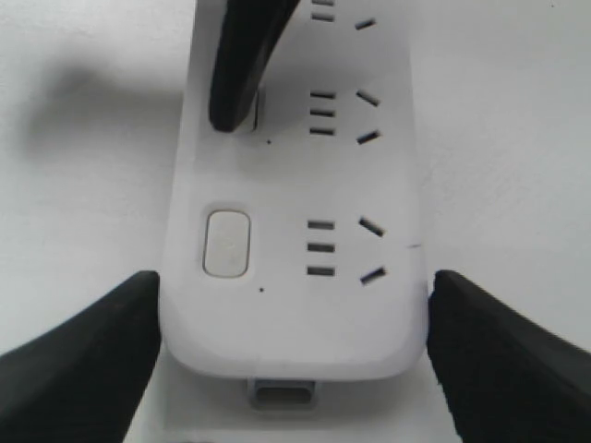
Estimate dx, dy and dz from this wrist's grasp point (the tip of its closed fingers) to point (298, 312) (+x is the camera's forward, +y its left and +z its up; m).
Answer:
(-0.008, 0.000, 0.004)

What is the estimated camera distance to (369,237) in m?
0.120

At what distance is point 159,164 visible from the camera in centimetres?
15.4

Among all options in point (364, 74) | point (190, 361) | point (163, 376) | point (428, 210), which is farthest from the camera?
point (428, 210)

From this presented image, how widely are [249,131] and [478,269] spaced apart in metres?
0.092

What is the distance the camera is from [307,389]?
12.8 centimetres

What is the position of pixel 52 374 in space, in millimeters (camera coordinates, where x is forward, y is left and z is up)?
(71, 37, -27)

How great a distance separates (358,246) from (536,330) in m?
0.045

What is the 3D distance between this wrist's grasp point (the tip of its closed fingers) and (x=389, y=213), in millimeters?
38

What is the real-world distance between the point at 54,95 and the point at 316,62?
0.092 meters

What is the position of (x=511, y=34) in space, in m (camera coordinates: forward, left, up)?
(0.195, -0.092, 0.071)

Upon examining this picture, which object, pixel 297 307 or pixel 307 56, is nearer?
pixel 297 307

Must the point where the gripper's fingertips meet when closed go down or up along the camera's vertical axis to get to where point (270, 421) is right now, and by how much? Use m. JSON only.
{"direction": "down", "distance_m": 0.031}

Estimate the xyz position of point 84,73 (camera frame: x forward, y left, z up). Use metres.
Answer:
(0.163, 0.074, 0.045)

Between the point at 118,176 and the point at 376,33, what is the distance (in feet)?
0.312

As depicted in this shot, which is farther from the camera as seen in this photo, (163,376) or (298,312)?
(298,312)

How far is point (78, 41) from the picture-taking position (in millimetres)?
167

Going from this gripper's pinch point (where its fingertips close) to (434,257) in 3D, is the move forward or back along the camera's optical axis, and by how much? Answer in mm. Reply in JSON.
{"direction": "forward", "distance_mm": 36}

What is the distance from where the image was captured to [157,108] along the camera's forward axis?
16.2cm

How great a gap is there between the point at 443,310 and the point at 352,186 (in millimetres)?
39

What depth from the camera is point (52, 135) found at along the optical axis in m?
0.153

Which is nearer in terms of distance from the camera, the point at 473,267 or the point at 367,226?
the point at 367,226

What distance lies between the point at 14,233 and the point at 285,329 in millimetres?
92

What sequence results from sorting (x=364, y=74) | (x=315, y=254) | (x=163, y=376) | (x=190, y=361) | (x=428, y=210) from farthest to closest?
(x=428, y=210), (x=364, y=74), (x=315, y=254), (x=190, y=361), (x=163, y=376)

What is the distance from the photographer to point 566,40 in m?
0.199

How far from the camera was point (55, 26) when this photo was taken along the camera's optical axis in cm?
16.8

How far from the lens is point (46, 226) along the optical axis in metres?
0.143
